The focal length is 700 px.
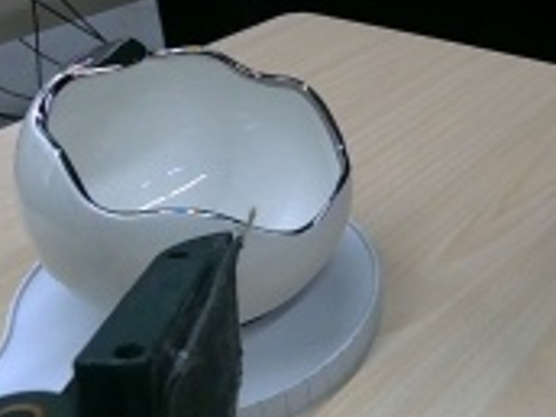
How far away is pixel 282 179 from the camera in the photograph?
33.4 centimetres

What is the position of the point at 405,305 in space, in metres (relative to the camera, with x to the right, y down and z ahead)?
(0.060, 0.046, 0.325)

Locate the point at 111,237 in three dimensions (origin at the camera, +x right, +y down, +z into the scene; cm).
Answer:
(-5.5, 1.0, 24.6)

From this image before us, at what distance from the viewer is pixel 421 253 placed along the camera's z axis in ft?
1.170

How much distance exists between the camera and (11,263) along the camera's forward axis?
389 mm

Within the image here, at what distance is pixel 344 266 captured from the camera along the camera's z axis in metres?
0.333

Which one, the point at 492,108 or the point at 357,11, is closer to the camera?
the point at 492,108

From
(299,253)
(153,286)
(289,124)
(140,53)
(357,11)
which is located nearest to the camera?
(153,286)

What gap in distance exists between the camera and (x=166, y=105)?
1.091 feet

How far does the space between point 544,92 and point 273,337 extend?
32.0 centimetres

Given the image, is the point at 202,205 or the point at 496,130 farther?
the point at 496,130

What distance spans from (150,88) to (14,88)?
1.754 meters

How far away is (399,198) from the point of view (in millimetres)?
404

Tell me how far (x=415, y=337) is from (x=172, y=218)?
0.419 ft

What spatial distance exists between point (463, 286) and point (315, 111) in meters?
0.110

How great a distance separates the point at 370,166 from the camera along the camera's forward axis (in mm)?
438

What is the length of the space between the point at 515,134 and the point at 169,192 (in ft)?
0.795

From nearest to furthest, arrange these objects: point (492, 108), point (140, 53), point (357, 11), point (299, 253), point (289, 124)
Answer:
point (299, 253)
point (140, 53)
point (289, 124)
point (492, 108)
point (357, 11)

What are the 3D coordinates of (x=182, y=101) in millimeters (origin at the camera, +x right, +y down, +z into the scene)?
(-43, -49, 336)

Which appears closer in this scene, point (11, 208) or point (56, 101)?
point (56, 101)

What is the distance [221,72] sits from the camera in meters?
0.337

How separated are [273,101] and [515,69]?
289 millimetres

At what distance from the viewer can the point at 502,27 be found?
1.075 meters
